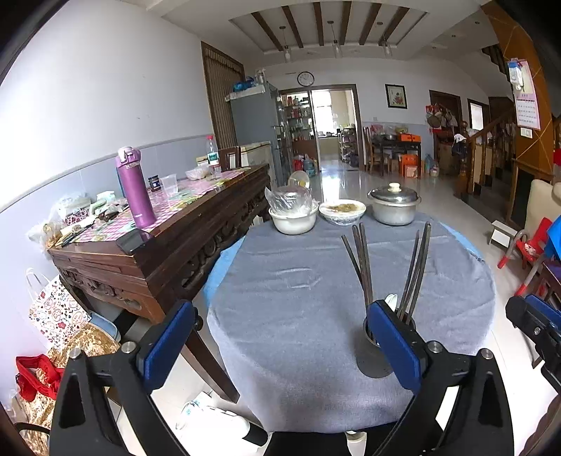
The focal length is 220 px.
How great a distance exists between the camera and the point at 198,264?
590mm

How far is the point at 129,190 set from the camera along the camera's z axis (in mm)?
438

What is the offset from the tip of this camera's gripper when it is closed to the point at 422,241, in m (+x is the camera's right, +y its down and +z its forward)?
(0.195, -0.034, 0.118)

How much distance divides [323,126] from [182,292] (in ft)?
16.661

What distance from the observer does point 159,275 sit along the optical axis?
0.430m

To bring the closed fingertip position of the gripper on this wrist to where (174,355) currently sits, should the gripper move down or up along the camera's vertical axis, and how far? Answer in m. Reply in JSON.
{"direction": "down", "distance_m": 0.019}

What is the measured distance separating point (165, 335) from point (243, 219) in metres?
0.866

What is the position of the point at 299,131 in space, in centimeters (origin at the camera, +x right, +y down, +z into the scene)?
(44.7, -247.4, 442.9)

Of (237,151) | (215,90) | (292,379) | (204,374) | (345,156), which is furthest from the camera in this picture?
(345,156)

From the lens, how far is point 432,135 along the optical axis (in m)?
3.620

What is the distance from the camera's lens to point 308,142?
4.448 meters

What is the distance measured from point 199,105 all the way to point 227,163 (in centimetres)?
123.3

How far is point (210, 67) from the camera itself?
2.141 m

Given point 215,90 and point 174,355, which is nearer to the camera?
point 174,355

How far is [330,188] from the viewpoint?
3.425 metres

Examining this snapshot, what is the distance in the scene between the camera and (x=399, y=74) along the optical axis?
314.5 cm

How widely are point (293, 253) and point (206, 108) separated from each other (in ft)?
8.191

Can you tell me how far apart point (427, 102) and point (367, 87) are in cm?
149.3

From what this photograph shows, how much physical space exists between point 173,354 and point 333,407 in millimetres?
298

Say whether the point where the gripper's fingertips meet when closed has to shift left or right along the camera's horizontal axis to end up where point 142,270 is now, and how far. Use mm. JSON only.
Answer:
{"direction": "left", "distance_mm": 290}

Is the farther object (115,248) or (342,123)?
(342,123)

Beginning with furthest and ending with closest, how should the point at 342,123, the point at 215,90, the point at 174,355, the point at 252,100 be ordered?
the point at 342,123 → the point at 252,100 → the point at 215,90 → the point at 174,355

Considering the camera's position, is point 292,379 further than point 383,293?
No

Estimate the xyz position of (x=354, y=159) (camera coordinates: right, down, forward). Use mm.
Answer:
(1769, -1954, 4673)

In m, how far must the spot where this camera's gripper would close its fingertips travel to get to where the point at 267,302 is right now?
0.375

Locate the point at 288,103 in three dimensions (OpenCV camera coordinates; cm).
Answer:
(18.4, -310.0, 415.7)

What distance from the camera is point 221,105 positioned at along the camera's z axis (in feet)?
8.408
